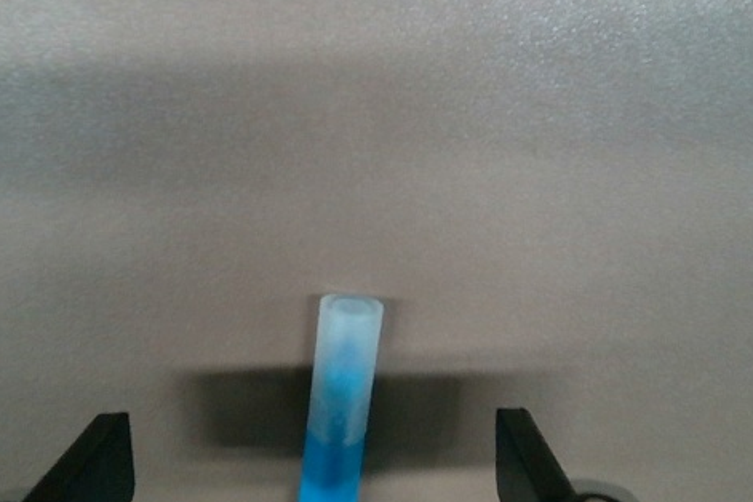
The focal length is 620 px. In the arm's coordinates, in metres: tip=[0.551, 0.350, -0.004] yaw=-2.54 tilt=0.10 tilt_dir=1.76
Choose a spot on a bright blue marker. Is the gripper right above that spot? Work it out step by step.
Bright blue marker: at (339, 458)
Where the gripper would land: (314, 421)
Offset right in the picture: about 0.007 m
Offset up in the picture: about -0.001 m
Picture right, in the arm's axes = (cos(yaw), sin(yaw)) = (cos(-2.54), sin(-2.54)) = (-0.824, -0.566)
Picture up, in the arm's axes = (-sin(yaw), cos(yaw)) = (0.566, -0.824)
Move = offset right * picture right + offset up * picture up = 0.007 * (-0.824, -0.566) + (-0.001) * (0.566, -0.824) = (-0.006, -0.003) m
New position = tip + move = (0.551, 0.350) + (-0.006, -0.003) = (0.545, 0.347) m
Distance to move = sqrt((-0.006)^2 + (-0.003)^2) = 0.007 m
Lined up (within 0.02 m)? 0.007 < 0.02, so yes
